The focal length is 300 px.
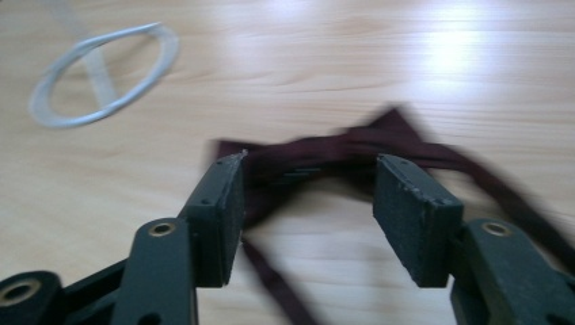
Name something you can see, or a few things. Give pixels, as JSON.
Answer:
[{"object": "bow tie", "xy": [326, 159]}]

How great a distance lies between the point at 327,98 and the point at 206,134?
0.086m

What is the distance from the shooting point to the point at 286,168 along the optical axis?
6.15 inches

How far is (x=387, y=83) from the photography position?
19.5cm

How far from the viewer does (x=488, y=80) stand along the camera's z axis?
17.9cm

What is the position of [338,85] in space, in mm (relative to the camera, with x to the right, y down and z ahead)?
(35, -53, 203)

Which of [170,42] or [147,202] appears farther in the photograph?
[170,42]

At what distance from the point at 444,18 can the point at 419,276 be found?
218 mm

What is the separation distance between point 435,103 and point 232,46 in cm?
17.3

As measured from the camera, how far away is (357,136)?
15.9cm

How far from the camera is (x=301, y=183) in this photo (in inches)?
6.40

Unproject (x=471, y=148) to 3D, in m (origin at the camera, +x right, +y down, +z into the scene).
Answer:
(0.098, -0.007, 0.156)

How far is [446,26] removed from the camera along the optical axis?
0.704 feet

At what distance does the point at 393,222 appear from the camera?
87 mm

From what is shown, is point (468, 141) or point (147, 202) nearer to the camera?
point (468, 141)

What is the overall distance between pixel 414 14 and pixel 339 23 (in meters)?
0.058

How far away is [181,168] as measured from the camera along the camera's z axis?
0.625 feet

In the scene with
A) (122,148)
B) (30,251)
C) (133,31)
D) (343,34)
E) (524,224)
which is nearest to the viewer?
(524,224)
